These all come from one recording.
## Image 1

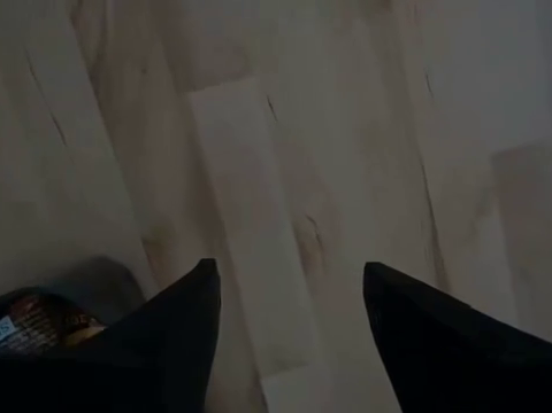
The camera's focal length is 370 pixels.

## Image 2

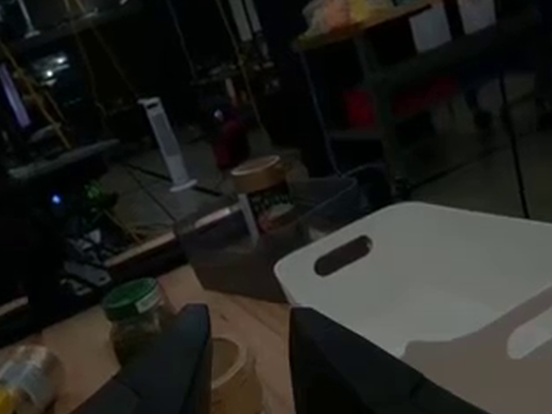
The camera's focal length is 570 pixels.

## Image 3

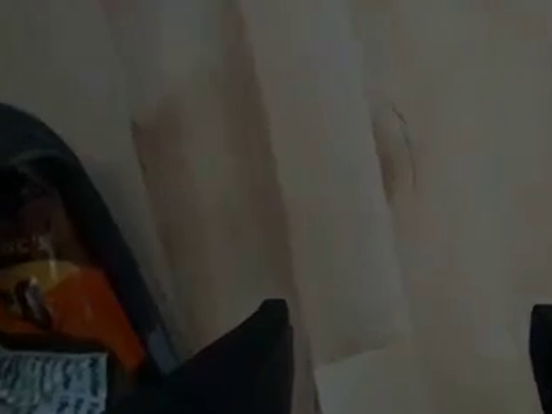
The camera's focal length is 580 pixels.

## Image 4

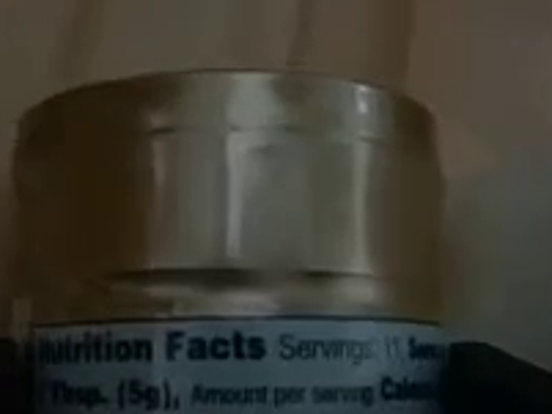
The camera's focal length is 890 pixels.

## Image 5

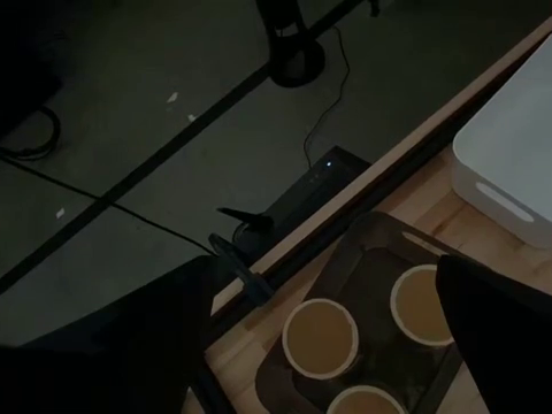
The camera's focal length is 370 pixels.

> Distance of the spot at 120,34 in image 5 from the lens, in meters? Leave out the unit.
2.034
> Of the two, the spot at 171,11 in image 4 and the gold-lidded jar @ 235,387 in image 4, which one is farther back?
spot at 171,11 in image 4
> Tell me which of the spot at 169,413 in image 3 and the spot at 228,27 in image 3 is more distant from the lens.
spot at 228,27 in image 3
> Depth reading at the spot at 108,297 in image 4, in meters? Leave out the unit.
0.093
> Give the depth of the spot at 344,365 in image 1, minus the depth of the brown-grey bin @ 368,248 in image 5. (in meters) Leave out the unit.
-0.152
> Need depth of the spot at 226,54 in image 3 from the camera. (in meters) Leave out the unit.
0.228
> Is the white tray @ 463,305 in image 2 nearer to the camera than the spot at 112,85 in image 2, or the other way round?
white tray @ 463,305 in image 2
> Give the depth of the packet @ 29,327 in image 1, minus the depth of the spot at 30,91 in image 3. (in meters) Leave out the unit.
-0.037
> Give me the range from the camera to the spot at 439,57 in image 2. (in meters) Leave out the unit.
3.232
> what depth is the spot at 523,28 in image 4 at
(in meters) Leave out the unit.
0.192
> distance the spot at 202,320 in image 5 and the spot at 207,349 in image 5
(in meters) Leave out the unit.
0.345
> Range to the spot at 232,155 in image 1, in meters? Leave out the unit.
0.227
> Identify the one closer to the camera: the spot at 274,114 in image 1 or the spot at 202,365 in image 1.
spot at 202,365 in image 1
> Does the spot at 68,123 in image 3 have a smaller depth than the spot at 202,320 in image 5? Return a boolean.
False
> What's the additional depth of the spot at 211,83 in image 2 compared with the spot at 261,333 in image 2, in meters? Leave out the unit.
3.915
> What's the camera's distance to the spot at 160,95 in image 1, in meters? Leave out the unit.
0.217
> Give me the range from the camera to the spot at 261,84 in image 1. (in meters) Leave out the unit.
0.224
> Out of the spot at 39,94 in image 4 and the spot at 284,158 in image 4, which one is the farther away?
spot at 39,94 in image 4
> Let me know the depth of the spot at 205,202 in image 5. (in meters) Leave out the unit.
1.502
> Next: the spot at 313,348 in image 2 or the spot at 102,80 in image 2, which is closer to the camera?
spot at 313,348 in image 2
